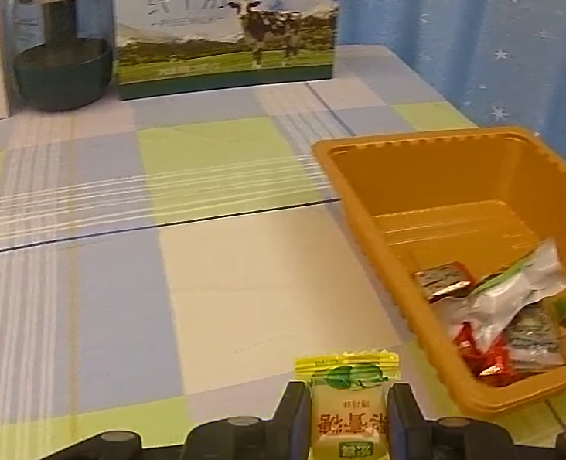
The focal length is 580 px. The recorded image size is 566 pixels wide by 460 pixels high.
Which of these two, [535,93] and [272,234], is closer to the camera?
[272,234]

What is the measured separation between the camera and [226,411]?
13.07 inches

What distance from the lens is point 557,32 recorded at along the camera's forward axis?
86.0 cm

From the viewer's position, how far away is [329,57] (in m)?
0.72

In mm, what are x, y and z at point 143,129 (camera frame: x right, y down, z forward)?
(-152, -109, 610)

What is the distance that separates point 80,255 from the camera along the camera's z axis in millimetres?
442

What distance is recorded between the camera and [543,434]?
312mm

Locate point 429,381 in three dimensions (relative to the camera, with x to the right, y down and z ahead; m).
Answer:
(0.092, 0.097, 0.352)

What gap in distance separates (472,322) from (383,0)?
2.224 feet

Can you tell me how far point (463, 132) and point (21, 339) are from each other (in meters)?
0.40

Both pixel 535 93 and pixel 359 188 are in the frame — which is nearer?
pixel 359 188

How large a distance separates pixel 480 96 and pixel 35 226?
30.67 inches

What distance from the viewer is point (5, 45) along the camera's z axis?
610 mm

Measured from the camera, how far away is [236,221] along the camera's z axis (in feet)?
1.59

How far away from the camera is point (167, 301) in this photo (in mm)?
405

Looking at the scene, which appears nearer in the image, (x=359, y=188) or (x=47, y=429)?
(x=47, y=429)

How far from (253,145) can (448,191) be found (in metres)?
0.20

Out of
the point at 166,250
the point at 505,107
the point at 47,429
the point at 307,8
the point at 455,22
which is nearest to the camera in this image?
the point at 47,429

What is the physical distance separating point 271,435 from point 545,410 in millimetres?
292

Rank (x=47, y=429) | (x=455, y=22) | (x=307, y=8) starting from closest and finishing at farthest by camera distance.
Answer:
(x=47, y=429)
(x=307, y=8)
(x=455, y=22)

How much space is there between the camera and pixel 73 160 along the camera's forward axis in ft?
1.82

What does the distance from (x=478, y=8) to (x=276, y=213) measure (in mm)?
607

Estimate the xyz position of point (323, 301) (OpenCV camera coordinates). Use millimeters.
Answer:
(29, 51, 410)
